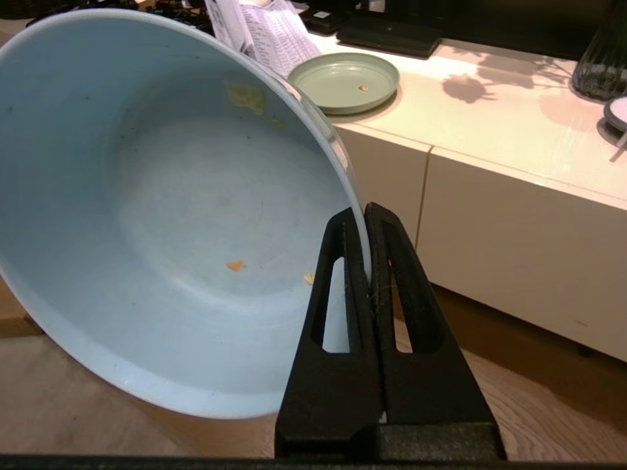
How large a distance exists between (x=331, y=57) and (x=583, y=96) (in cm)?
44.2

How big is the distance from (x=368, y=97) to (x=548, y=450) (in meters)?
0.67

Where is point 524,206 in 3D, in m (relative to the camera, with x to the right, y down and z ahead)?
(0.295, -0.039, 0.573)

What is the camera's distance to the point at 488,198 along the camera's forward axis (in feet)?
1.97

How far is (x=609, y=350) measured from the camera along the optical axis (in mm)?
666

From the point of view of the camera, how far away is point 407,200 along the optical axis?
2.284 ft

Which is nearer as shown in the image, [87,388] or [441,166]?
[441,166]

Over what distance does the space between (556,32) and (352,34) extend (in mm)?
388

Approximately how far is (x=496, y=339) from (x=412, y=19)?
2.221 feet

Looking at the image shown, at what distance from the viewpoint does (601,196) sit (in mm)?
516

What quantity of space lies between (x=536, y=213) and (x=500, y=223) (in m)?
0.06

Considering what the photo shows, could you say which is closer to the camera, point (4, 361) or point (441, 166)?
point (441, 166)

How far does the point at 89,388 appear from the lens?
33.36 inches

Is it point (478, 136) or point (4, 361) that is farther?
point (4, 361)

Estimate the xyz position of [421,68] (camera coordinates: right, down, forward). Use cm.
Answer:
(20.2, -31.0, 77.5)

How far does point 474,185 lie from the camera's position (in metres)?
0.60

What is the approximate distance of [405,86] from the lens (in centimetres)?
73.7

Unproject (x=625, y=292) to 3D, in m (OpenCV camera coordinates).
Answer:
(0.443, 0.081, 0.573)

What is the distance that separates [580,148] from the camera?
0.58 m

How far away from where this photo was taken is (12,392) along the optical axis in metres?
0.85

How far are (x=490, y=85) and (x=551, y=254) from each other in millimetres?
315
